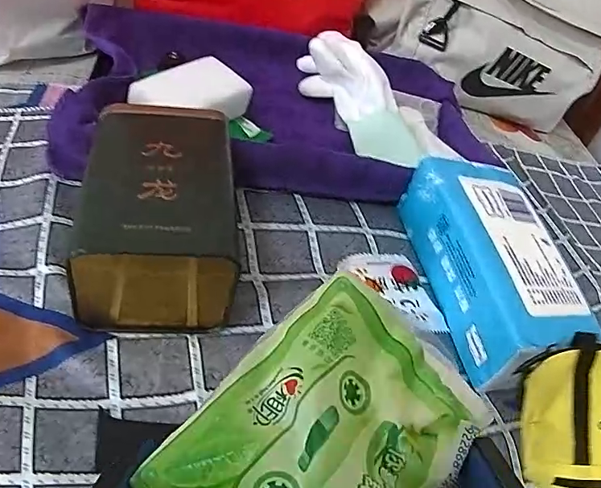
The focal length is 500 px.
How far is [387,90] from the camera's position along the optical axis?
1.356 feet

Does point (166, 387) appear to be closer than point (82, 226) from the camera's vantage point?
No

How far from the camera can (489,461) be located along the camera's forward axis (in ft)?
0.311

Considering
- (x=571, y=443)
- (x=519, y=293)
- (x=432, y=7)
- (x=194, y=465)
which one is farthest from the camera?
(x=432, y=7)

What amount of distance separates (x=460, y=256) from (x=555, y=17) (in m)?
0.423

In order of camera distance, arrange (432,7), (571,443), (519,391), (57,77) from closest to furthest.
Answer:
(571,443) < (519,391) < (57,77) < (432,7)

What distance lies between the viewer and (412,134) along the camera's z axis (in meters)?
0.414

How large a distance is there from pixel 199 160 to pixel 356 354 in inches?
6.94

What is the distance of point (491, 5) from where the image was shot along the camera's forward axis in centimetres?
48.4

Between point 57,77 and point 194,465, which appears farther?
point 57,77

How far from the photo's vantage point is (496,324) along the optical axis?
0.857 feet

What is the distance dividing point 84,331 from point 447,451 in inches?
7.80

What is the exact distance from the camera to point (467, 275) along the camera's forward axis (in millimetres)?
290

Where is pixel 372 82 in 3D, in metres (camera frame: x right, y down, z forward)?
(0.061, -0.141, 0.410)

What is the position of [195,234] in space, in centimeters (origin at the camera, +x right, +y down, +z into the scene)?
(-4.7, -0.5, 22.0)

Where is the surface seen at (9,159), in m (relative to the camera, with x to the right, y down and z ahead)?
(-0.203, -0.066, 0.302)

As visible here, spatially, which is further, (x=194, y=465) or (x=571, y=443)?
(x=571, y=443)

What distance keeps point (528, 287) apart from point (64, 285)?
26.7 cm

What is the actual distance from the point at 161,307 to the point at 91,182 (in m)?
0.072

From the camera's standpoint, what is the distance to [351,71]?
41.6 cm

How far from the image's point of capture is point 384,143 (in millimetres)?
399

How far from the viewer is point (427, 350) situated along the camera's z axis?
0.113 metres

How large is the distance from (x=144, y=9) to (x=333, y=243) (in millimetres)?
310
